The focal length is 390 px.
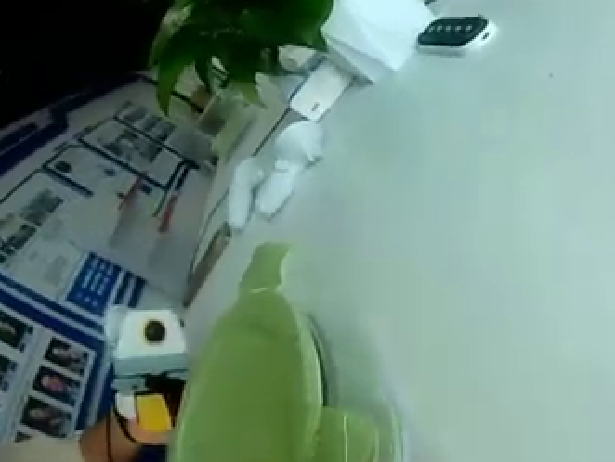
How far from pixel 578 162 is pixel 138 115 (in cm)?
532.4

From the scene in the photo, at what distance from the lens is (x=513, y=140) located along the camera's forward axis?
0.223 meters

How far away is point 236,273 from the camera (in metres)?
0.530

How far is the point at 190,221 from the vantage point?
3.409m

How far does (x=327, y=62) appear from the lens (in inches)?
21.28

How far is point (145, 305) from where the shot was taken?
2266 millimetres

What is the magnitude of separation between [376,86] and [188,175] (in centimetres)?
403.4

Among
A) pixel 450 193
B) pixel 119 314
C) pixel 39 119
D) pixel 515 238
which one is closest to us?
pixel 515 238

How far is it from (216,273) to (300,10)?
0.424m

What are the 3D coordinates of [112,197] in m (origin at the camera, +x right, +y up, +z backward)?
(-1.597, 0.324, -2.948)

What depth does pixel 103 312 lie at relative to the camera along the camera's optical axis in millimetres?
1986

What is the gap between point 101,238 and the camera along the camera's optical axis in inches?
97.51

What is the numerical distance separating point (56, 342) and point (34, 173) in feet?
5.127

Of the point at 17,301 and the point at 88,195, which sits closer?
the point at 17,301

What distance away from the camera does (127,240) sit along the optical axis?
8.656 feet

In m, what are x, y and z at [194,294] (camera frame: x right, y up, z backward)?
(-0.204, -0.108, -0.678)

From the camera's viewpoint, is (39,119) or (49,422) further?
(39,119)

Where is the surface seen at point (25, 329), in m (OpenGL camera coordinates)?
(-1.413, -0.407, -1.533)

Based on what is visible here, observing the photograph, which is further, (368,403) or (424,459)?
(368,403)

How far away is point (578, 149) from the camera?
175 millimetres

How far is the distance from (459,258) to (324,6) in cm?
27.3

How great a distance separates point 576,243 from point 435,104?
0.694 ft

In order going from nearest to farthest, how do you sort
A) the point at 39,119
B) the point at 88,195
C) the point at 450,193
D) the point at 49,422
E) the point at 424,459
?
the point at 424,459, the point at 450,193, the point at 49,422, the point at 88,195, the point at 39,119
